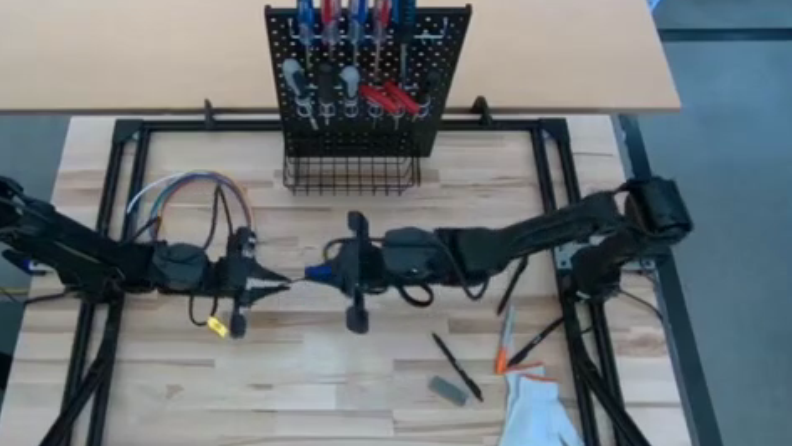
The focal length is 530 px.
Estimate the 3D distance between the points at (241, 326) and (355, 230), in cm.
23.9
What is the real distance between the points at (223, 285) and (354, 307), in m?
0.210
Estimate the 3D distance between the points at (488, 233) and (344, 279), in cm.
22.0
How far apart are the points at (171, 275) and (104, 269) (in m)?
0.125
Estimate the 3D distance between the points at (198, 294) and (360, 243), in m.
0.298
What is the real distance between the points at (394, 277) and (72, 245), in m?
0.457
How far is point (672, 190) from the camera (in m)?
0.674
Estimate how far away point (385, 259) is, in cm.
78.2
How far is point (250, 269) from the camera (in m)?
0.899
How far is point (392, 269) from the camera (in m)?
0.774
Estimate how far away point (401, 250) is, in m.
0.702
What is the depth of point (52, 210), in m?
0.724
